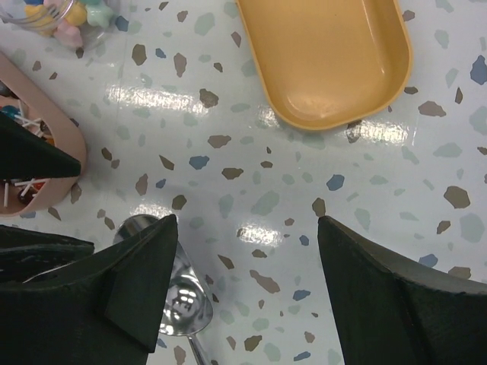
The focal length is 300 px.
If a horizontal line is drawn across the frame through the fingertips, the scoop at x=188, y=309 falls below it.
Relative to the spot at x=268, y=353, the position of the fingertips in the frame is higher.
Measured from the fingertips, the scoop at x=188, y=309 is 145 mm away.
